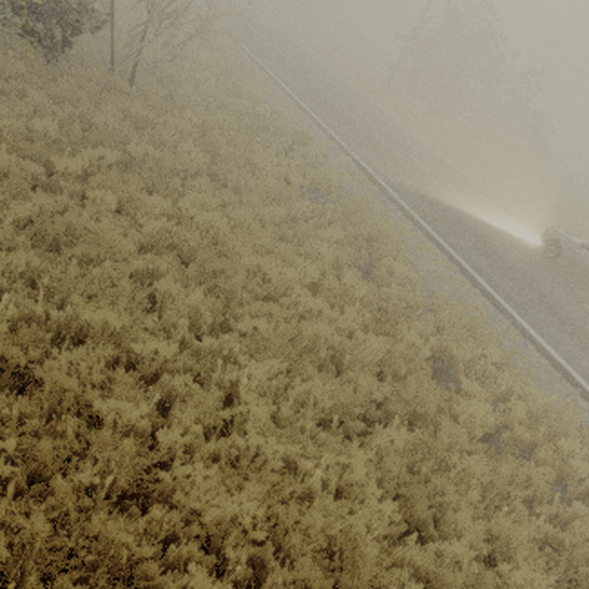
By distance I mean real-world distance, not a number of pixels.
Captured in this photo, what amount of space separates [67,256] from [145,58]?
42.0 feet

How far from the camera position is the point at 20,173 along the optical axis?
30.7 ft

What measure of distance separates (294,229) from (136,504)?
7.20 m

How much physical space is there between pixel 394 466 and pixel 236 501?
2.12 m

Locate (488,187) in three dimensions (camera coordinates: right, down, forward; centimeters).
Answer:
(869, -478, 2498)

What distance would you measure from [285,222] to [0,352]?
290 inches

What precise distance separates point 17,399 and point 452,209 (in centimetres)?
1470

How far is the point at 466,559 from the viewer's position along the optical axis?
5821mm

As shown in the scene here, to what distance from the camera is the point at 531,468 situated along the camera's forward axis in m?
7.77

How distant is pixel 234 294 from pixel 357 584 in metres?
4.67

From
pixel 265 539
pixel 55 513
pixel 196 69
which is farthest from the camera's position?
pixel 196 69

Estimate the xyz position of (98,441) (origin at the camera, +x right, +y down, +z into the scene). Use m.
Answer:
(-1.76, 1.34, 5.56)

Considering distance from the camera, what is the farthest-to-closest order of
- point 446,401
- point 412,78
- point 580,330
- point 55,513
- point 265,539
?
point 412,78 > point 580,330 > point 446,401 > point 265,539 > point 55,513

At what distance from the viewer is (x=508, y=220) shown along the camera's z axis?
20039mm

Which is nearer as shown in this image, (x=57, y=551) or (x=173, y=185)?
(x=57, y=551)

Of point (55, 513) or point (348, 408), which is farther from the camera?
point (348, 408)

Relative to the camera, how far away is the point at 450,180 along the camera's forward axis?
21587 millimetres

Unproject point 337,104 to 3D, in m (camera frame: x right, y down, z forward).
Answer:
(2.01, -8.33, 25.37)

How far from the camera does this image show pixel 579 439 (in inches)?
317

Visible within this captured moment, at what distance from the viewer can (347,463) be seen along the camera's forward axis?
637 cm

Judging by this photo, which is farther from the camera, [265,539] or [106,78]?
[106,78]

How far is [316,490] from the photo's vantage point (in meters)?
6.17
